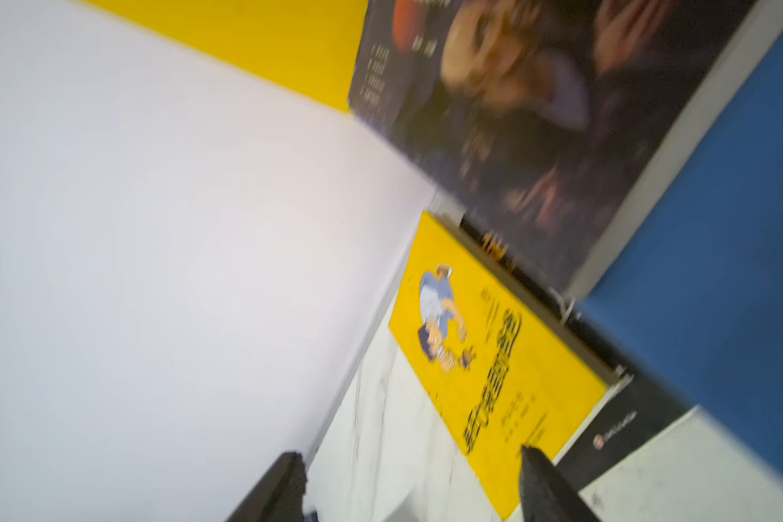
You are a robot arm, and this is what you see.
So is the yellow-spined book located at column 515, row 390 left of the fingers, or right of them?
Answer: right
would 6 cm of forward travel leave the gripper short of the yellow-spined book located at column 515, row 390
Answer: yep
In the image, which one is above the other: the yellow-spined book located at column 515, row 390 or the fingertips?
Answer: the yellow-spined book located at column 515, row 390
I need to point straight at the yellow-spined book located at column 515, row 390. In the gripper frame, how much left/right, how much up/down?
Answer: right: 8.3 cm, down: 11.4 cm
